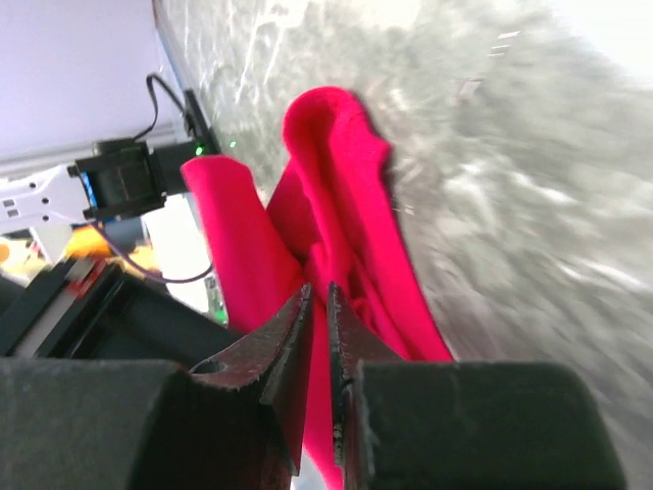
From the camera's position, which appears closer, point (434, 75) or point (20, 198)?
point (434, 75)

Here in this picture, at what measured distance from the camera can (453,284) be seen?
15.3 centimetres

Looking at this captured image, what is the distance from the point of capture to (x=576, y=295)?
10.7cm

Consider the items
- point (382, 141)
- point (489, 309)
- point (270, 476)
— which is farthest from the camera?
point (382, 141)

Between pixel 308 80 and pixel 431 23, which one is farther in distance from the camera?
pixel 308 80

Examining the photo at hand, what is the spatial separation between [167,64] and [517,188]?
0.662m

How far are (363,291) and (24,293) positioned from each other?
5.67 inches

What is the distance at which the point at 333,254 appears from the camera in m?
0.200

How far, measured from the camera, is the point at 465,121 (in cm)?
12.4

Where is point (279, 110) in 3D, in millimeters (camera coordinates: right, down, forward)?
(-37, -88, 267)

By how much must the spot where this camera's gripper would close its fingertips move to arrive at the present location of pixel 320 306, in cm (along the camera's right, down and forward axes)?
(-0.2, 1.6, 6.7)

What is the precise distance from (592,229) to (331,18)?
0.140 meters

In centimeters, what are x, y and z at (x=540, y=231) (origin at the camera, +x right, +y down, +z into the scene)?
(5.7, -0.3, 11.1)

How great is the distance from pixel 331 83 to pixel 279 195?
0.070 metres

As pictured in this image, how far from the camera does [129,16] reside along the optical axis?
59.9cm

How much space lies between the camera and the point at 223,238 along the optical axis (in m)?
0.195

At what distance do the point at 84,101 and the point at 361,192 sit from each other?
2.324 ft

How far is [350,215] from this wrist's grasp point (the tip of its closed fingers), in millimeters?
57

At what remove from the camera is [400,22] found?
138 mm

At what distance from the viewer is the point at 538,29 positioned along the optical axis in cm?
9.6

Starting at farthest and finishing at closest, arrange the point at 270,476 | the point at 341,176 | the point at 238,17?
the point at 238,17 → the point at 341,176 → the point at 270,476

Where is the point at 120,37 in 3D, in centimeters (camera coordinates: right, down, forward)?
(-33.4, -32.1, 62.0)

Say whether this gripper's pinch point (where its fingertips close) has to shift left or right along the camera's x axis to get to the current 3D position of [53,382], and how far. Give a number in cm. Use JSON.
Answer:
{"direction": "left", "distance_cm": 1.8}

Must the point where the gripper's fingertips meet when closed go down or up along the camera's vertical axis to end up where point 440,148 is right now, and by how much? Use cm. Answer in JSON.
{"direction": "up", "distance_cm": 5.1}

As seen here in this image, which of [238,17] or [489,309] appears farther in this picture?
[238,17]

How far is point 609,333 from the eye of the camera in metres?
0.101

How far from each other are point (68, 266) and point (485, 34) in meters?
0.174
